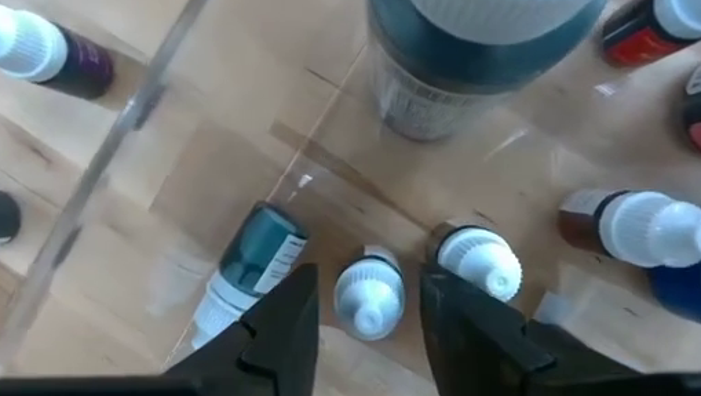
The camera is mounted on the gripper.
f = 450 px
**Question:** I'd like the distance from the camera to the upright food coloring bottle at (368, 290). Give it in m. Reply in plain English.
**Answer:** The depth is 0.100 metres.

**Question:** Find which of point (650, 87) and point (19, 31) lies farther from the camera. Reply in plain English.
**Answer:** Point (650, 87) sits farther back.

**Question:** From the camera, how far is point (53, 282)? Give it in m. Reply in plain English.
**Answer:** That's 0.149 metres.

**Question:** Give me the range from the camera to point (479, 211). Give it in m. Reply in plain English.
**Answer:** About 0.145 metres from the camera.

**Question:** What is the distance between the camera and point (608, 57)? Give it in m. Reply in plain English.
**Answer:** I'd say 0.142 metres.

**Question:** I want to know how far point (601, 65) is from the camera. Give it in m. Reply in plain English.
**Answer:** Roughly 0.143 metres.

